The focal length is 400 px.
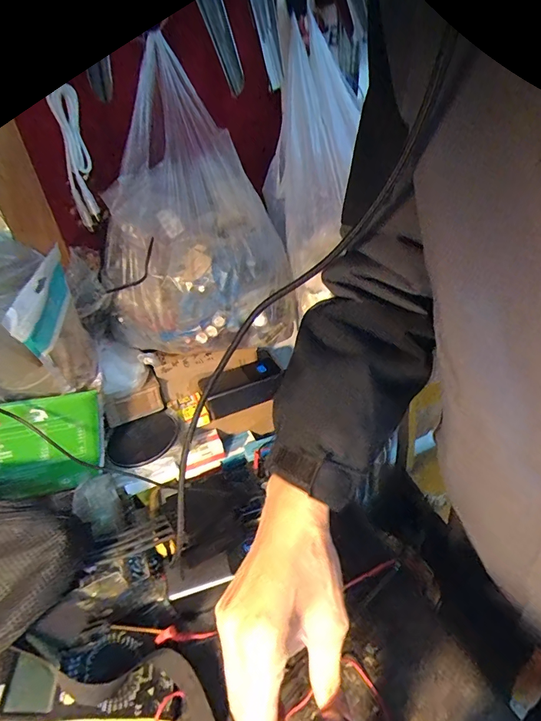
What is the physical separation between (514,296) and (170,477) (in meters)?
0.491

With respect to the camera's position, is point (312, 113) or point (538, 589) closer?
point (538, 589)

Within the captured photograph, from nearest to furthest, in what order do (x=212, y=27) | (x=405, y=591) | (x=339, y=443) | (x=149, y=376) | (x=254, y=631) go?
(x=254, y=631) → (x=339, y=443) → (x=212, y=27) → (x=405, y=591) → (x=149, y=376)

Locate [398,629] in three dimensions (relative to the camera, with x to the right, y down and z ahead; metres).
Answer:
(0.137, 0.288, 0.426)

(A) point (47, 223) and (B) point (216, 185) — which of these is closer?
(B) point (216, 185)

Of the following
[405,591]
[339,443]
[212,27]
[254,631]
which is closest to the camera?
[254,631]

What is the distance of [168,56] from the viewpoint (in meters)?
0.428

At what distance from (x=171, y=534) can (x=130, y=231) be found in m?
0.333

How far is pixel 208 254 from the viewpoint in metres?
0.438

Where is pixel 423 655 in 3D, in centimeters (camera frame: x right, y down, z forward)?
(15.7, 30.3, 40.8)

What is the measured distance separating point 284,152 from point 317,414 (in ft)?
1.200

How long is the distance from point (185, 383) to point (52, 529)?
11.93 inches

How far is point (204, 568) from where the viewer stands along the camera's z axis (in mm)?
456

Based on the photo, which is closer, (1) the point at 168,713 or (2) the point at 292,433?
(2) the point at 292,433

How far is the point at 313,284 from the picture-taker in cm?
50.1

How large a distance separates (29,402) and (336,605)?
1.139 ft

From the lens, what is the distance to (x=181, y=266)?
0.437 m

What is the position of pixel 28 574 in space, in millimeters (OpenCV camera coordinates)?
(-209, 185, 343)

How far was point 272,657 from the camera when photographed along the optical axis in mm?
234

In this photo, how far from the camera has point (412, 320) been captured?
35.0 cm

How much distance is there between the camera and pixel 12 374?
0.377 metres

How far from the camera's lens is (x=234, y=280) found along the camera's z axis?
448 mm

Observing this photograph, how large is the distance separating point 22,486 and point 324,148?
1.729 feet
